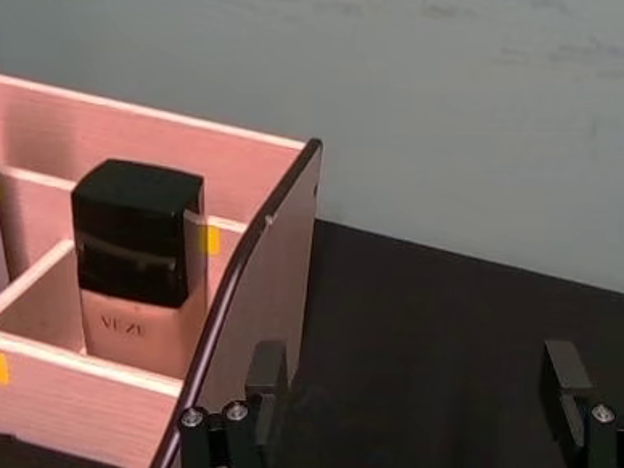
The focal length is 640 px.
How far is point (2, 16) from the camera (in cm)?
46.7
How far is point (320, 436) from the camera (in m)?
0.304
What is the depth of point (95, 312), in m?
0.223
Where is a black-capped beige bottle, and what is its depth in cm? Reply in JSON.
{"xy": [140, 242], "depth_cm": 20.8}
